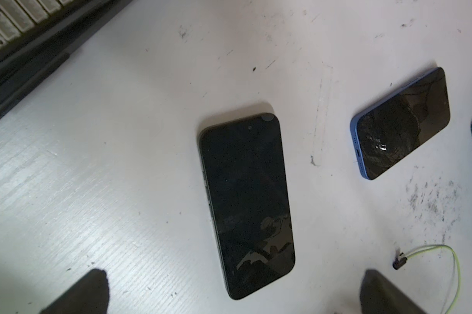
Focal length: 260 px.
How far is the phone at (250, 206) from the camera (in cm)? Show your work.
Actual size ≈ 14.5 cm
Edge pixels: (236, 120), (264, 286)
Apparent size = sqrt((264 - 236)^2 + (286 - 120)^2) = 168 px
Depth = focal length * actual size / apparent size = 260 * 14.5 / 168 = 22.4 cm
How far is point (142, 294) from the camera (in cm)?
19.7
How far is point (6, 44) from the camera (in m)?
0.114
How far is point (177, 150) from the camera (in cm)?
19.4
